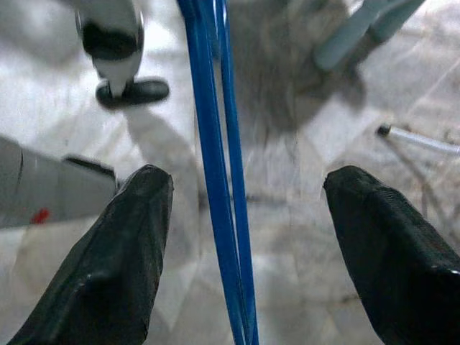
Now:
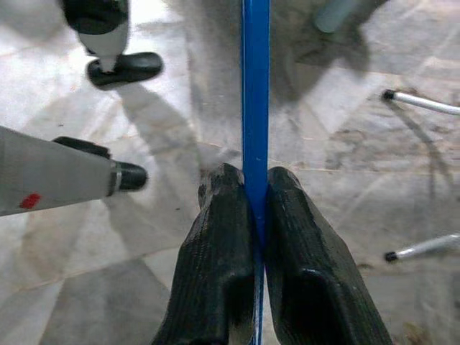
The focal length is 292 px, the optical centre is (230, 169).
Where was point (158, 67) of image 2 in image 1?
[165, 93]
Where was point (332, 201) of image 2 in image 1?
[327, 230]
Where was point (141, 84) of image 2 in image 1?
[148, 108]
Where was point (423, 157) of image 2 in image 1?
[416, 191]
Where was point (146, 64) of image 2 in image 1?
[154, 89]
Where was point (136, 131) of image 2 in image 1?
[140, 152]
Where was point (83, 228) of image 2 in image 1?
hidden
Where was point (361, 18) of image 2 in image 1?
[357, 58]
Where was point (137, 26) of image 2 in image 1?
[148, 55]
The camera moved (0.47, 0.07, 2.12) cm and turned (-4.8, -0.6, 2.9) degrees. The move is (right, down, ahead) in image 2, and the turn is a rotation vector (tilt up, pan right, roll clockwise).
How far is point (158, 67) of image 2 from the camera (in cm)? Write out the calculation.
Match in image 1: (165, 93)
Lens distortion: small
With the camera's turn undone = (165, 93) rotated by (4.8, 0.6, -2.9) degrees = (162, 70)
Shift in x = 162 - 158 = 4 px, too small to triangulate
Depth by eye ~ 74.8 cm
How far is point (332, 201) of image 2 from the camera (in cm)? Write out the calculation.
Match in image 1: (327, 230)
Lens distortion: small
With the camera's turn undone = (327, 230) rotated by (4.8, 0.6, -2.9) degrees = (331, 200)
Shift in x = 331 - 332 = -1 px, too small to triangulate
Depth by eye ~ 83.5 cm
